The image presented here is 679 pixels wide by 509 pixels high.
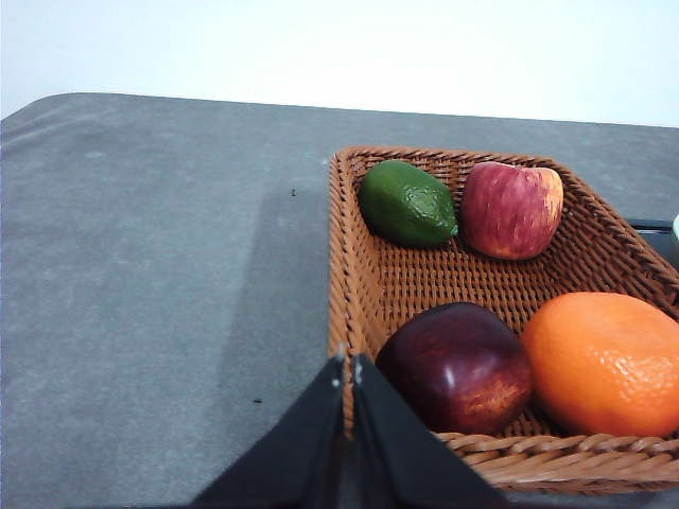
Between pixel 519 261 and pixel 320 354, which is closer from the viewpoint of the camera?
pixel 320 354

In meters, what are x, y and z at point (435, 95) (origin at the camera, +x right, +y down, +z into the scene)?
(0.120, -0.230, 0.703)

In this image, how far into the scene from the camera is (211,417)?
24.6 cm

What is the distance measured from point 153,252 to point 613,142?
0.612 m

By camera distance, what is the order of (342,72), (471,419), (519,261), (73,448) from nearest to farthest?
(471,419)
(73,448)
(519,261)
(342,72)

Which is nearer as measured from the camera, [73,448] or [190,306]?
[73,448]

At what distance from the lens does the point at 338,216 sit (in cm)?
29.8

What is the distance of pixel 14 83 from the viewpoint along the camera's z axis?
662mm

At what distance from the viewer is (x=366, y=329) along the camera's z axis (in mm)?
235

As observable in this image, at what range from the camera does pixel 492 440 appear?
0.548 ft

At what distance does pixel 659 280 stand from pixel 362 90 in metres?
0.513

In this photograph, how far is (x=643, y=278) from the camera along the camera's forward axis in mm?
286

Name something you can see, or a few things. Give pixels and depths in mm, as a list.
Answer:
- basket [399, 278]: 341 mm

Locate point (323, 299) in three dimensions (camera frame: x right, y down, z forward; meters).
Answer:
(-0.021, 0.032, 0.332)

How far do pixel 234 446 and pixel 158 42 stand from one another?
591 millimetres

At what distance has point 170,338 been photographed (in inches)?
11.41

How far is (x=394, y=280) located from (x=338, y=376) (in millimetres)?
229

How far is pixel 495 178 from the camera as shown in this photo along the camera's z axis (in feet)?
1.103
